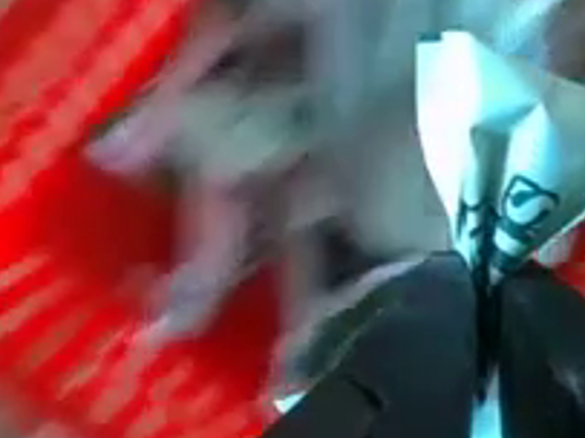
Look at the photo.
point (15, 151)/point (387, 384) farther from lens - Point (15, 151).
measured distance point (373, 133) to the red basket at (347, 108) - 0.7 centimeters.
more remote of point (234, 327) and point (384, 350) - Point (234, 327).
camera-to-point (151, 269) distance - 19.7 centimeters.
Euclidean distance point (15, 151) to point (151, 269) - 3.6 centimeters.
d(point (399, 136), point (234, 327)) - 5.2 centimeters.
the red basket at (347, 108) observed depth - 18.3 centimeters.
